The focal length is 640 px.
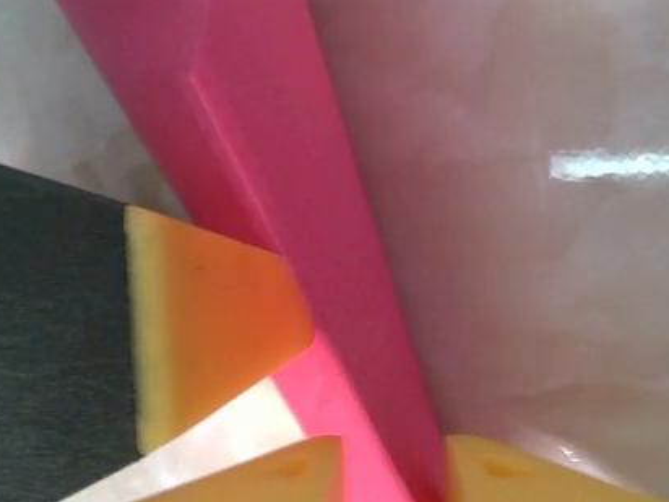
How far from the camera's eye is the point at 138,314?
0.080m

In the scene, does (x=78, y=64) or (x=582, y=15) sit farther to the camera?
(x=78, y=64)

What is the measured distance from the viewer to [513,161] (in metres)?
0.095

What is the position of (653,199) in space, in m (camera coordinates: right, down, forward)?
(0.044, -0.007, 0.084)

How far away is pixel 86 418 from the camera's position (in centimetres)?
7.9

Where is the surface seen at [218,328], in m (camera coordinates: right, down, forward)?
(-0.015, 0.010, 0.086)

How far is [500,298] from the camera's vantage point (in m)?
0.101

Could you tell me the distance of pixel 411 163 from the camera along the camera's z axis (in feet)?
0.351

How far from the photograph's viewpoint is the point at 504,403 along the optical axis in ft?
0.340

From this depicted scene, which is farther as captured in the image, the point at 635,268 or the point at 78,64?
the point at 78,64

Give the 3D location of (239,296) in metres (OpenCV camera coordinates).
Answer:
(-0.013, 0.006, 0.090)

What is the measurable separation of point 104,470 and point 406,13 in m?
0.079

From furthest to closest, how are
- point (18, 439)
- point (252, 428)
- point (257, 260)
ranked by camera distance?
point (252, 428)
point (257, 260)
point (18, 439)

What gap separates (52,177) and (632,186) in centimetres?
14.9

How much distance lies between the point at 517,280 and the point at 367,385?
0.029m

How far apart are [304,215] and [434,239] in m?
0.022

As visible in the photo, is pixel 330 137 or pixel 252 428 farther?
pixel 252 428

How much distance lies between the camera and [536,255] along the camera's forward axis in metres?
0.096

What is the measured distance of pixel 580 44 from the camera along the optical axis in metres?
0.086

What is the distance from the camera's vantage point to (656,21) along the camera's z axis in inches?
3.13

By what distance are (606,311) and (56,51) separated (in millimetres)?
147

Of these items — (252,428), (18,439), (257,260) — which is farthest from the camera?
(252,428)

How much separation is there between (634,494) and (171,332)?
0.189ft
